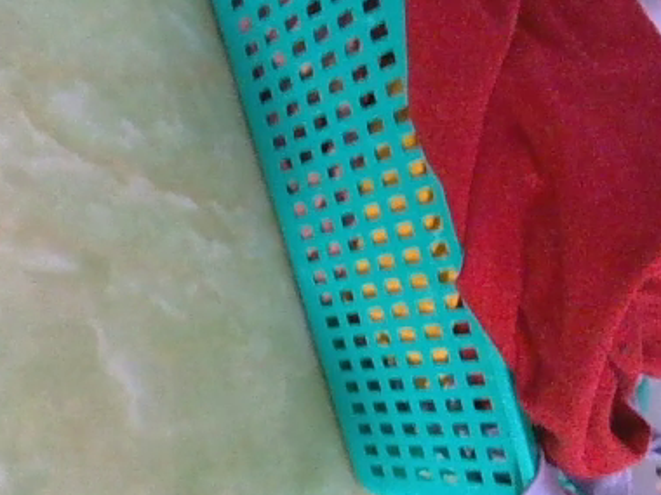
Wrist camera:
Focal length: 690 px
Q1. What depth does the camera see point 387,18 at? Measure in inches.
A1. Approx. 10.0 inches

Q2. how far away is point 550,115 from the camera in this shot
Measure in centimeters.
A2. Approx. 22.4 centimeters

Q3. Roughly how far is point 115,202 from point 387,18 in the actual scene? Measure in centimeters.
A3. Approx. 11.9 centimeters

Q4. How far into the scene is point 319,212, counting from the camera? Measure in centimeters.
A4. Approx. 30.2 centimeters

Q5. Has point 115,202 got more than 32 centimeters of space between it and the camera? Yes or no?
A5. No

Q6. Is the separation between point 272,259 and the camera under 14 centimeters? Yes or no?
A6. No

